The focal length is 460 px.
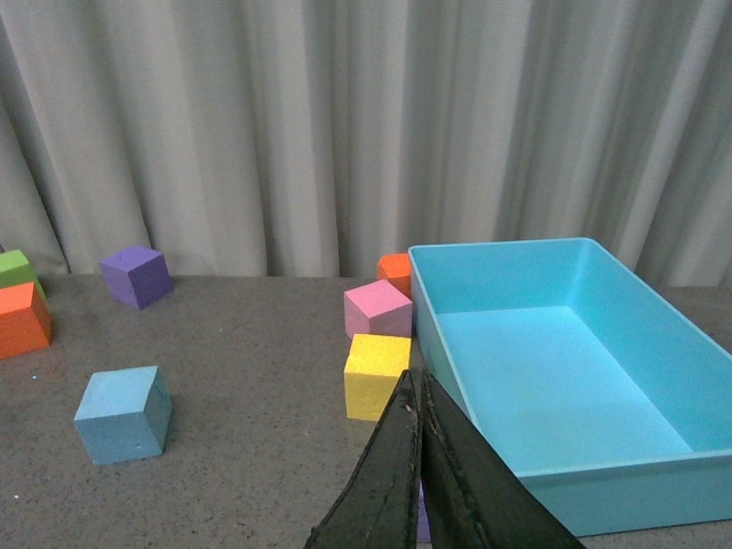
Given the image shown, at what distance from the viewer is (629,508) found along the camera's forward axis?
13.13 inches

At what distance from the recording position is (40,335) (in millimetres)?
556

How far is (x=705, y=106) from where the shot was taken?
0.60m

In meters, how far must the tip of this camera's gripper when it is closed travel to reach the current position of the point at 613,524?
0.35

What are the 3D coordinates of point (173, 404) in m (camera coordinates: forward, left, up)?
(0.480, 0.205, -0.131)

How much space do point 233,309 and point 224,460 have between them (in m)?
0.25

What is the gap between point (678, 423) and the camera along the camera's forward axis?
44.0 centimetres

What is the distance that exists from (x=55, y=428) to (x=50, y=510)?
0.327 ft

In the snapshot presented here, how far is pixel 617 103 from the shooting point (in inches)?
23.41

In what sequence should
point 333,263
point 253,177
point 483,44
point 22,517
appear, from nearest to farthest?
point 22,517, point 483,44, point 253,177, point 333,263

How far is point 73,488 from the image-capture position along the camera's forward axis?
1.296 feet

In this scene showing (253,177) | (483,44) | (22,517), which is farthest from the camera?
(253,177)

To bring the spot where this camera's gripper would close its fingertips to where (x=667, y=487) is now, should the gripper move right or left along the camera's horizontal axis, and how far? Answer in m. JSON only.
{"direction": "right", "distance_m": 0.207}

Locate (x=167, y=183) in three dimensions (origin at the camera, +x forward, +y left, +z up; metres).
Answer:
(0.655, 0.288, 0.140)

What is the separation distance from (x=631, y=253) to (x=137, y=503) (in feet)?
2.34

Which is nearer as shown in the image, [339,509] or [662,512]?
[339,509]

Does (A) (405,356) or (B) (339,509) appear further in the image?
(A) (405,356)

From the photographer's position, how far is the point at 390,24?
0.55m

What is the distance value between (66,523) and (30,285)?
33.9 centimetres

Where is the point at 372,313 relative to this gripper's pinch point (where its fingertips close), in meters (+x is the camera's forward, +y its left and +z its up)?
(0.412, 0.002, -0.015)

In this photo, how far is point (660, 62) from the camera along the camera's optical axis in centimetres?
58.5

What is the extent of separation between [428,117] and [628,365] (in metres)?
0.40

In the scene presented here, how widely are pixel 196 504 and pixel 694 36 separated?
2.412ft

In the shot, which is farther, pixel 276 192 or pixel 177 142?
pixel 276 192

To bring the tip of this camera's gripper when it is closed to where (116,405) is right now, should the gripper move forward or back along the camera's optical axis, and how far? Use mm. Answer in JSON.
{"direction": "forward", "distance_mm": 296}

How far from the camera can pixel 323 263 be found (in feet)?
2.28

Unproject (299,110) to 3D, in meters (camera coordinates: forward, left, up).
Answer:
(0.586, 0.087, 0.219)
